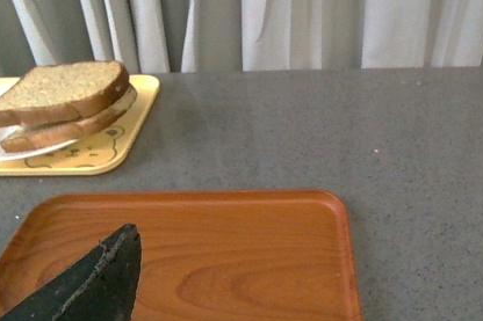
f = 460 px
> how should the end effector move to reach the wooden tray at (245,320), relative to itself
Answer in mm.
46 mm to the left, then 229 mm down, then 158 mm forward
